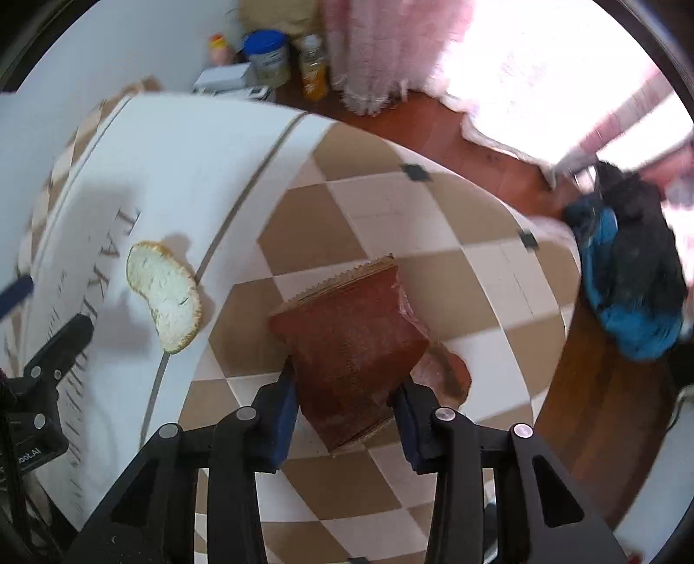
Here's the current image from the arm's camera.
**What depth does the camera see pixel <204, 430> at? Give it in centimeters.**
6.9

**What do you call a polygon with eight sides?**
An octagon

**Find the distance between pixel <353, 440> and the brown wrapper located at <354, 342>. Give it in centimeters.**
4.4

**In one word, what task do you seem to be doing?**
Grasping

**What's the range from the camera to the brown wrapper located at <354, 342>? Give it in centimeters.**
9.6

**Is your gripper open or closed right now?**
Partly open, around a packet

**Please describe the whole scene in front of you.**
A reddish-brown packet sits between the two black gripper fingers, over a surface with a brown and white checkered pattern. A pale, curved piece with a browned edge lies on a plain white part of the surface to the left. In the background are a dark reddish-brown floor, pink and white curtains, a few small containers and a pile of black and blue fabric.

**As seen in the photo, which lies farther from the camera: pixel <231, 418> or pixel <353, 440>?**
pixel <353, 440>

